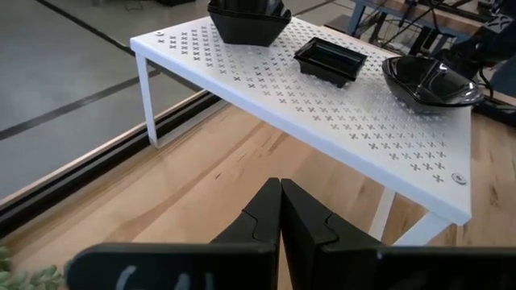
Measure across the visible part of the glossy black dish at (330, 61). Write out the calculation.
Real size ≈ 6.1 cm
Edge pixels: (298, 50), (358, 73)
Apparent size = √((358 - 298)² + (73 - 50)²) = 64 px
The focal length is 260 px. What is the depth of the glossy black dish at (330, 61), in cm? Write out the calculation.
Distance = focal length × real size / apparent size = 260 × 6.1 / 64 = 24.8 cm
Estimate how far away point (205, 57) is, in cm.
25.2
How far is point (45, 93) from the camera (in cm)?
161.8
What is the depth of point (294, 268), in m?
0.080
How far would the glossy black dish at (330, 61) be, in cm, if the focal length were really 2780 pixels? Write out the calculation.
Distance = focal length × real size / apparent size = 2780 × 6.1 / 64 = 265.0 cm
